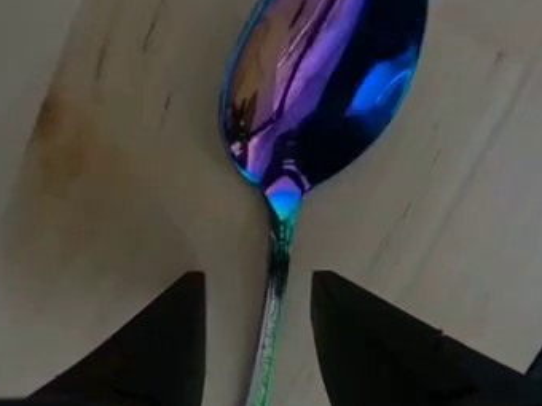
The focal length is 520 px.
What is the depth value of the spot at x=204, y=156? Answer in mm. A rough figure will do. 102
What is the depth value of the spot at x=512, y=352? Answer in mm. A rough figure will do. 158
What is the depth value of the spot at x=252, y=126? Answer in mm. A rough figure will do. 96
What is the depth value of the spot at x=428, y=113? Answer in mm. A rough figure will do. 118
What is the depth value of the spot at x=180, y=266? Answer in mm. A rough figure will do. 109
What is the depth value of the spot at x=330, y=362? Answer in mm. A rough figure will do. 94
